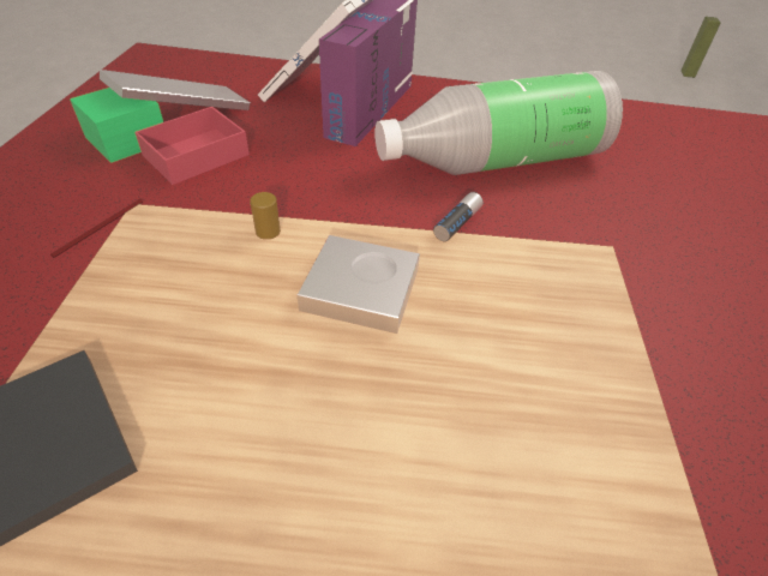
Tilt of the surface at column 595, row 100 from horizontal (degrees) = 41
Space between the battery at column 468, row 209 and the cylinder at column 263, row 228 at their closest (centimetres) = 11.1
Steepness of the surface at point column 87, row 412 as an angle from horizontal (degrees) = 0
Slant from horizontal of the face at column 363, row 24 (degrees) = 0
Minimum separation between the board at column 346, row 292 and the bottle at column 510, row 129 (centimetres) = 8.7
